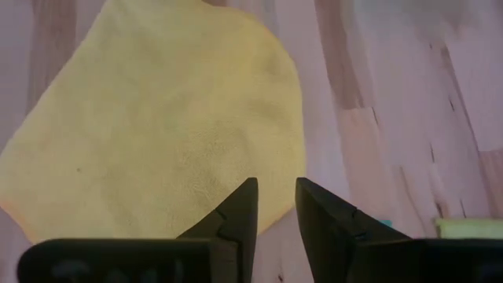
The side of the gripper that the towel @ (165, 118) is on is the left.
The gripper's remaining advance to be level with the towel @ (165, 118) is 5.8 in.
